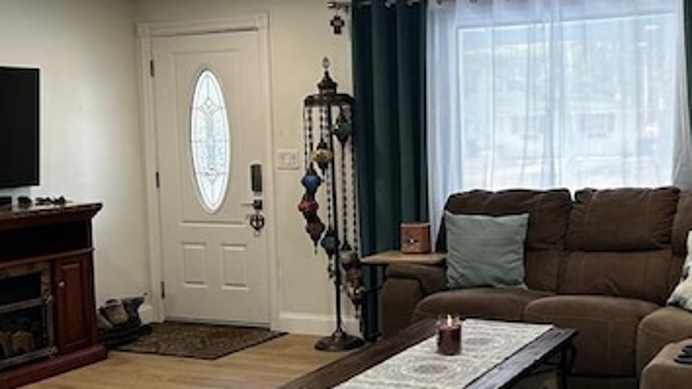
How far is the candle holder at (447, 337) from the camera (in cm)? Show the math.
Edges: (449, 314), (448, 356)
Actual span ≈ 16.0 cm
Span in the image = √((449 − 448)² + (356 − 314)²) = 42 px
Focal length ≈ 890 px
Depth = focal length × actual span ÷ span in the image = 890 × 16.0 ÷ 42 = 339.0 cm
